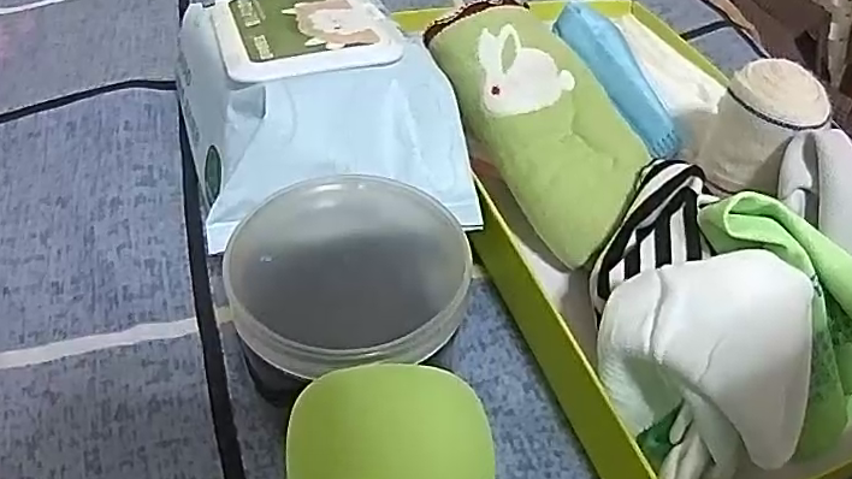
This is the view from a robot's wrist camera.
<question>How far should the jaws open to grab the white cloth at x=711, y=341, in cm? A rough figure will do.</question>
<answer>6</answer>
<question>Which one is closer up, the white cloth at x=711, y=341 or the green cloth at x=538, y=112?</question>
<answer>white cloth</answer>
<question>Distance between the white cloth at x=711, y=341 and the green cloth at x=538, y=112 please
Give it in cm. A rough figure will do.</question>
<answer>11</answer>
